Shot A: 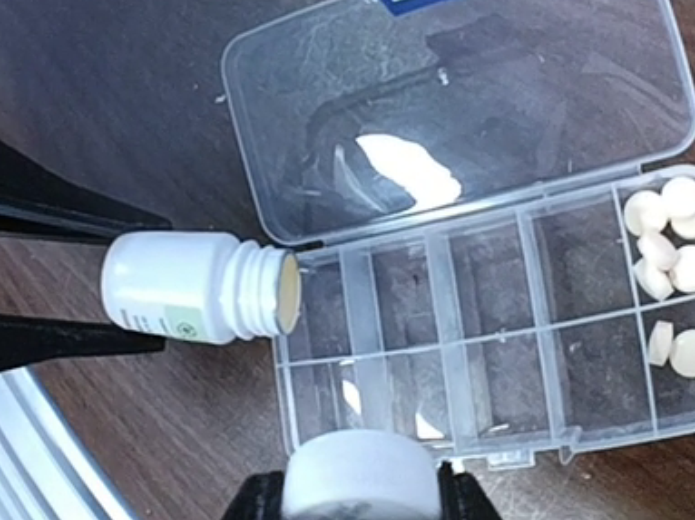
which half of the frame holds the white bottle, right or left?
left

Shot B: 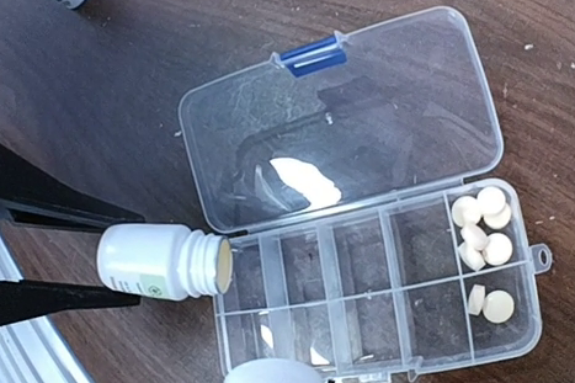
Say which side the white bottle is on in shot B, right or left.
left

